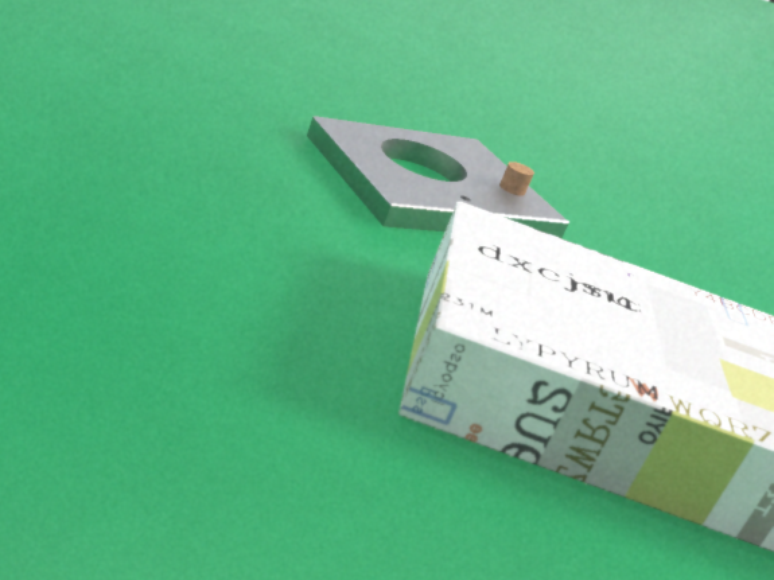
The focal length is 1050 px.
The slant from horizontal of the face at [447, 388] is 90°.
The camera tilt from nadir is 64°.
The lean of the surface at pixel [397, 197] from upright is 89°.
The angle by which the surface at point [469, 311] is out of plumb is 90°.
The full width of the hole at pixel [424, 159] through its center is 4 centimeters.
